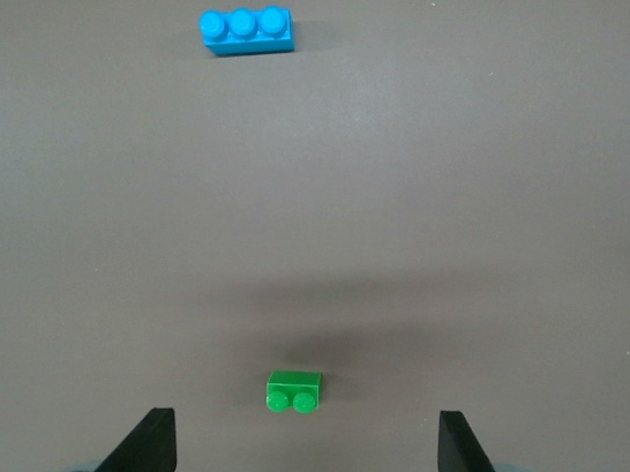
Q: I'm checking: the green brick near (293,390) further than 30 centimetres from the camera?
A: yep
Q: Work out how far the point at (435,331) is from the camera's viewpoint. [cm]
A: approx. 55.4 centimetres
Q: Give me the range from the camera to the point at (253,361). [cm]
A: approx. 57.8 centimetres
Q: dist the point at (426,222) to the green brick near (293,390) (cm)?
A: approx. 25.8 centimetres
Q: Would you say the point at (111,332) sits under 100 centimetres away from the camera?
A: yep
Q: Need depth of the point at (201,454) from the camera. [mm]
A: approx. 602 millimetres
